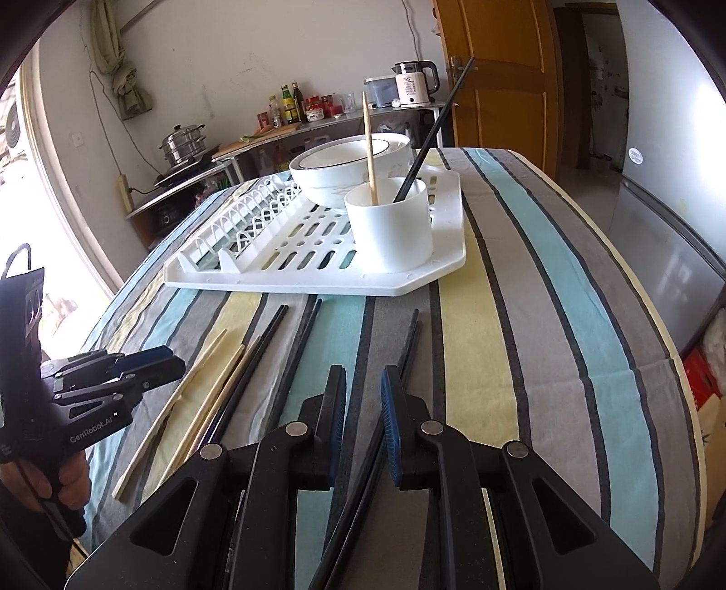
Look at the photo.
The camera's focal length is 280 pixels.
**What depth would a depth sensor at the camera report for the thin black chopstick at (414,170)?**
21.6cm

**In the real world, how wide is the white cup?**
6.3cm

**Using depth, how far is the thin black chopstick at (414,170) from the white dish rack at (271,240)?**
19.2cm

